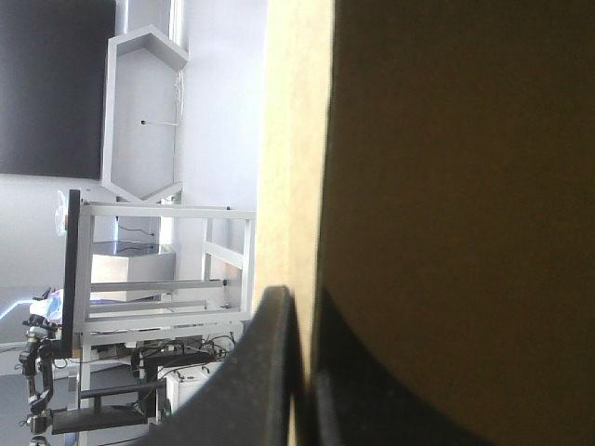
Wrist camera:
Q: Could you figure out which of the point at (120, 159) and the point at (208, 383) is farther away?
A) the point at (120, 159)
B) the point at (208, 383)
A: A
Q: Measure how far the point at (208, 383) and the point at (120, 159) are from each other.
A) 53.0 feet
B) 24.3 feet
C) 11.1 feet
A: C
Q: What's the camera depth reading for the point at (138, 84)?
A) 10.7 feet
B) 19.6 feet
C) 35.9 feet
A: A
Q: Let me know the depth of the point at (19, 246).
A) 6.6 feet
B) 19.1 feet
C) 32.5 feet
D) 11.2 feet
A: D
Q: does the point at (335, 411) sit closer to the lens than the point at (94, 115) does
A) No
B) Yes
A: B
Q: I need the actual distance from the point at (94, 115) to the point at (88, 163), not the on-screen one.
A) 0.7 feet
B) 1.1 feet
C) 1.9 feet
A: B
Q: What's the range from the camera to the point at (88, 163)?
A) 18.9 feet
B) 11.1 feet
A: B
